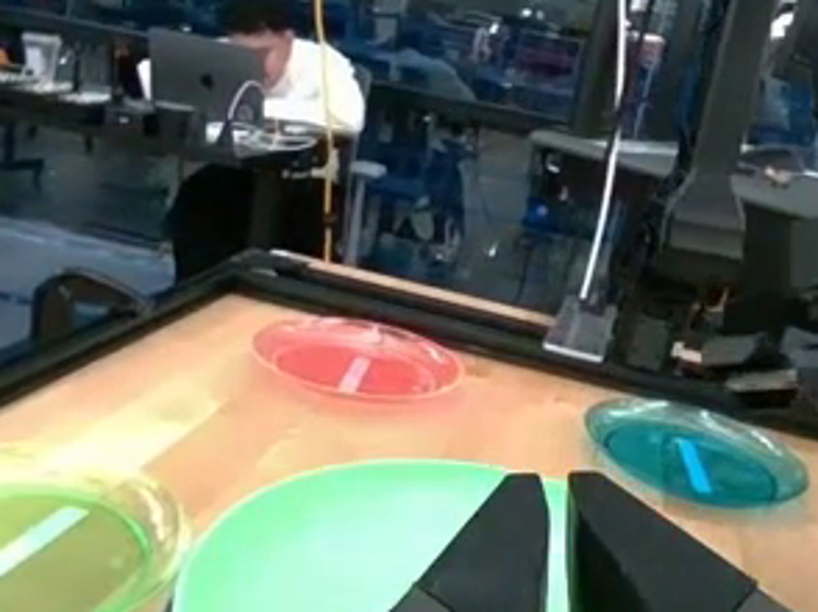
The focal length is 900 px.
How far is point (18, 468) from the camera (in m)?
0.443
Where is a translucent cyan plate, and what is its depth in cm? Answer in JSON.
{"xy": [688, 452], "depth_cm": 62.5}
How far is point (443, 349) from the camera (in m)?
0.719
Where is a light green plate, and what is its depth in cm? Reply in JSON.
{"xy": [310, 560], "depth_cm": 37.5}
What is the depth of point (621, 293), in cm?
74.2
